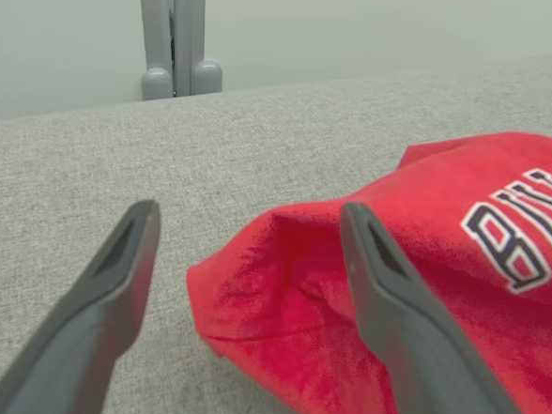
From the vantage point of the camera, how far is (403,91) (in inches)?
13.34

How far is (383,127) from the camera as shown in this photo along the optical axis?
0.958 feet

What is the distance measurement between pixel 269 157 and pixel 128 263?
17.6 centimetres

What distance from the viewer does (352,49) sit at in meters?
0.679

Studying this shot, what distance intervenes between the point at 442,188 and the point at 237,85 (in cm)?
55.6

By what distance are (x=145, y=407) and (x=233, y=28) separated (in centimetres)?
52.2

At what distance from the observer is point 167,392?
0.155 metres

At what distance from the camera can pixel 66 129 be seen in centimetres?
27.0

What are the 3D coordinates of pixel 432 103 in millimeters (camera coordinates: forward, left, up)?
(325, -108, 72)

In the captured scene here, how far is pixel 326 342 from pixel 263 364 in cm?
1.9

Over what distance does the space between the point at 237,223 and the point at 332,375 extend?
0.101 m

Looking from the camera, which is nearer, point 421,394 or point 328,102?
point 421,394

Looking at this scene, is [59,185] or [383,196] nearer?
[383,196]

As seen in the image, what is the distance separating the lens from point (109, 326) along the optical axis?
7.6 centimetres

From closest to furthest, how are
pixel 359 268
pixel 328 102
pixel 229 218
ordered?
pixel 359 268 < pixel 229 218 < pixel 328 102

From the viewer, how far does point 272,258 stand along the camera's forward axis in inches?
4.62

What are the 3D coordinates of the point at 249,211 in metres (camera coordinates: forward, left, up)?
(0.220, 0.013, -0.002)

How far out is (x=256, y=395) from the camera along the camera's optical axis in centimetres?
15.9

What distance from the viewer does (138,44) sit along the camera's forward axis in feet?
1.760

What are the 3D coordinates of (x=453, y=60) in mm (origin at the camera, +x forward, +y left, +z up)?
(785, -298, 247)

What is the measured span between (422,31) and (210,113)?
1.772ft

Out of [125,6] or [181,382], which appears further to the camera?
[125,6]

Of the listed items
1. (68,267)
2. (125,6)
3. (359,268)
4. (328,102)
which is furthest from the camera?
(125,6)
